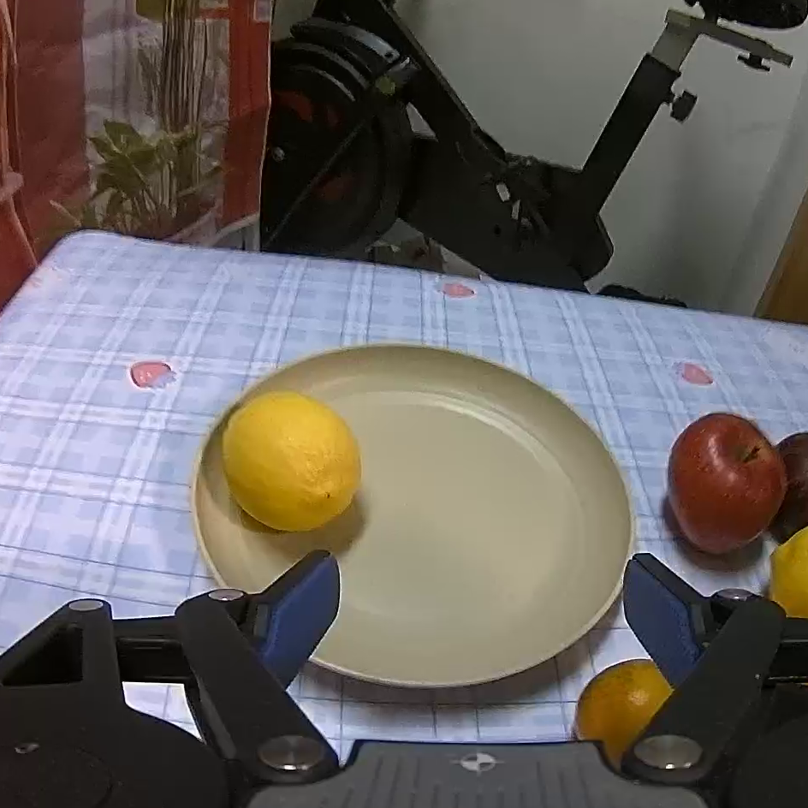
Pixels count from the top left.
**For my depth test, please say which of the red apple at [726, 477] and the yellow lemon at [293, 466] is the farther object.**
red apple

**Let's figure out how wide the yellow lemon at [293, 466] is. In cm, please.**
5.3

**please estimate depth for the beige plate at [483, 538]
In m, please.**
0.276

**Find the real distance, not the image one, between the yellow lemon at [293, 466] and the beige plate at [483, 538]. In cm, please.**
9.3

